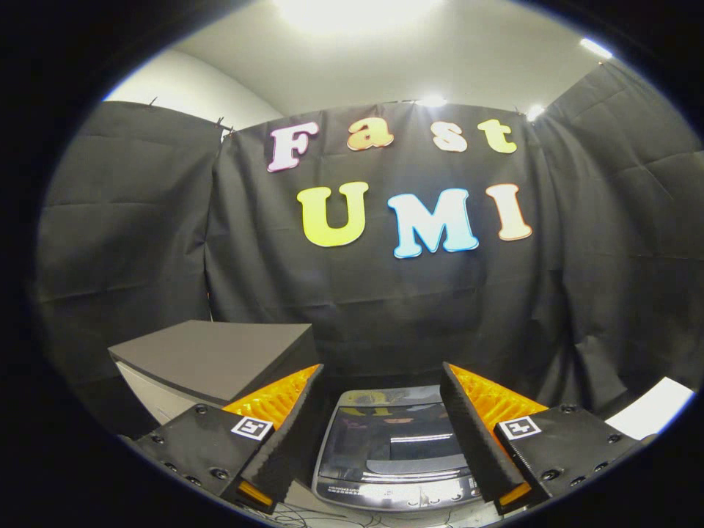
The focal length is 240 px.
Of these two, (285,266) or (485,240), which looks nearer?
(485,240)

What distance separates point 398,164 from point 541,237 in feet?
2.445

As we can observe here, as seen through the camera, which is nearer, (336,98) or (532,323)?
(532,323)

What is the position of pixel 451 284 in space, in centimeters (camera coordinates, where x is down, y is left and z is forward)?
(9.4, -39.1, 88.8)

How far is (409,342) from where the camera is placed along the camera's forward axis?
912 mm

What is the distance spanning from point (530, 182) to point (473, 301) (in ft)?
2.343

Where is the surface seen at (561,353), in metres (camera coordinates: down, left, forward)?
(0.474, -0.943, 0.711)

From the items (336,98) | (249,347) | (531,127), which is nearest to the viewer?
(249,347)

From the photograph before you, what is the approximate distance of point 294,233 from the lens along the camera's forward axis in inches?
40.40

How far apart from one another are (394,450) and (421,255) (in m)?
0.783

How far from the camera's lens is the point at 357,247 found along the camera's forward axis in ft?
3.211

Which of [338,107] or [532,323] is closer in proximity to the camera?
[532,323]

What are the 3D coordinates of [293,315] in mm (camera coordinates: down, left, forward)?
(249, 256, 992)

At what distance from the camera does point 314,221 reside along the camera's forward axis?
1.021 metres

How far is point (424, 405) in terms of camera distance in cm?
39.7

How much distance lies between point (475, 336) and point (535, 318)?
308 mm

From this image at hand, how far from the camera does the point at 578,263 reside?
0.638 m

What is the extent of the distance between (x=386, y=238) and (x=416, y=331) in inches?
17.65

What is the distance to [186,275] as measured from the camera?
0.864m

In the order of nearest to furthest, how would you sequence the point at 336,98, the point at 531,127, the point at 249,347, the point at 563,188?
the point at 249,347
the point at 563,188
the point at 531,127
the point at 336,98

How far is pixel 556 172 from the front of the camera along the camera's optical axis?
73.6 cm

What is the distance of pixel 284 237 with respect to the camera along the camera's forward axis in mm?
1020

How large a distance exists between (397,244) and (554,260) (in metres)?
0.709
